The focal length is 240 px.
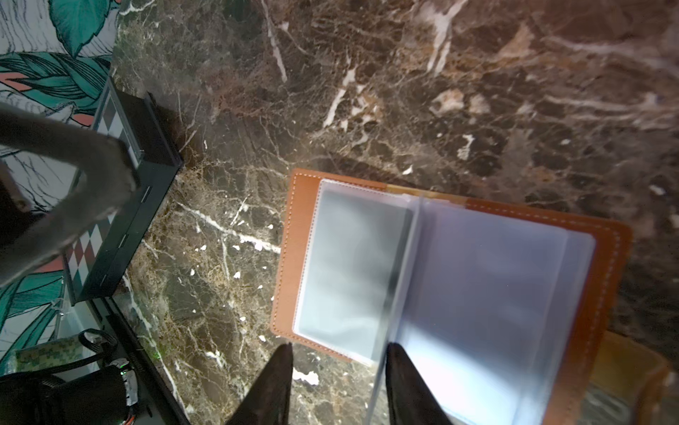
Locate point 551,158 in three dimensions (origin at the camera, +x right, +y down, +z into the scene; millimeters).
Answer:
(98, -26, 109)

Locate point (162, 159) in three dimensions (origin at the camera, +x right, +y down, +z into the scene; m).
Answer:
(-0.184, -0.060, 0.250)

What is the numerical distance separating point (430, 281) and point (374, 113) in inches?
3.93

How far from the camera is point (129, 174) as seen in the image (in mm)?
72

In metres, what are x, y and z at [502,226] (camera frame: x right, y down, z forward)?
(0.076, 0.003, 0.110)

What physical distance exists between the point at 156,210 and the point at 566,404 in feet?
1.210

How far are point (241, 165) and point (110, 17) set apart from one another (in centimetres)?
40.5

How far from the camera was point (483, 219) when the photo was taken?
11.3 centimetres

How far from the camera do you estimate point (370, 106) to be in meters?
0.153

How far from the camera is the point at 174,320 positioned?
0.262 metres

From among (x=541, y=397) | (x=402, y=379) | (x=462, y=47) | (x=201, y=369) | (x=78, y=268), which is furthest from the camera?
(x=78, y=268)

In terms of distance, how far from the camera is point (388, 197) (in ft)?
0.435

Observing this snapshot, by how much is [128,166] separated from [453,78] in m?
0.150

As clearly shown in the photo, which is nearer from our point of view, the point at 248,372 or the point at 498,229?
the point at 498,229

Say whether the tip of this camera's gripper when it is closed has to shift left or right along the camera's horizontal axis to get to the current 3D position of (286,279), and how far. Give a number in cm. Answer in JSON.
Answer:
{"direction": "left", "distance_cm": 3.2}

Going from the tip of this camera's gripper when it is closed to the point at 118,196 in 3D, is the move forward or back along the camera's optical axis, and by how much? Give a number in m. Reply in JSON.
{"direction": "back", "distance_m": 0.021}

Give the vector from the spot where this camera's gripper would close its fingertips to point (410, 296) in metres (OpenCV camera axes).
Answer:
(0.041, -0.012, 0.034)

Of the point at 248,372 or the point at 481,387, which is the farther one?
the point at 248,372

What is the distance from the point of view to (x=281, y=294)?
15.9 centimetres

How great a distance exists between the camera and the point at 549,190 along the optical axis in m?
0.109

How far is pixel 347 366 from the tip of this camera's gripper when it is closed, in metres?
0.075

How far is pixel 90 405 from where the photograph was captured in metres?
0.246

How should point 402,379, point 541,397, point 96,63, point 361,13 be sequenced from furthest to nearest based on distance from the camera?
point 96,63
point 361,13
point 541,397
point 402,379

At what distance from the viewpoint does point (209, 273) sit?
0.761ft

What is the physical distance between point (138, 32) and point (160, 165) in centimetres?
21.0

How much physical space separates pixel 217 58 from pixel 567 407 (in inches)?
13.15
